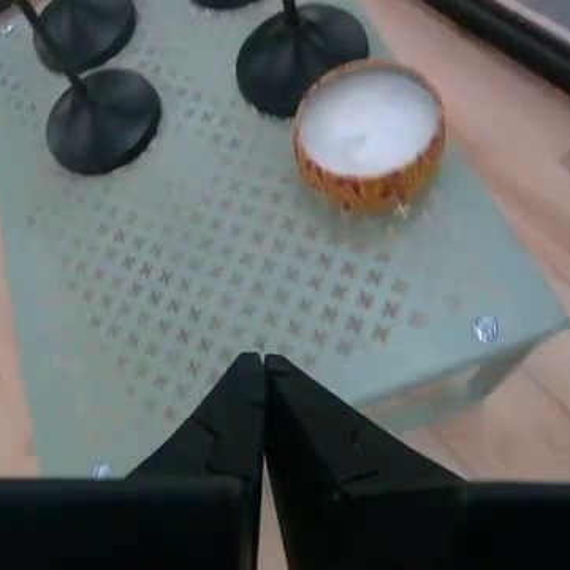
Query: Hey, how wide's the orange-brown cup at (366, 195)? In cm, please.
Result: 5.9 centimeters
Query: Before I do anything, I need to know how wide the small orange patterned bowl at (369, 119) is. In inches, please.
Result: 2.3 inches
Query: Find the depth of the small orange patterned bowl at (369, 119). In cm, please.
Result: 21.5 centimeters
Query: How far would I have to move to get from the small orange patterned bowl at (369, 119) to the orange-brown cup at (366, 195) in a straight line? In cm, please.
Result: 3.4 centimeters
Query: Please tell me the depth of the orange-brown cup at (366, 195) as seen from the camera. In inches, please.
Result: 8.2 inches
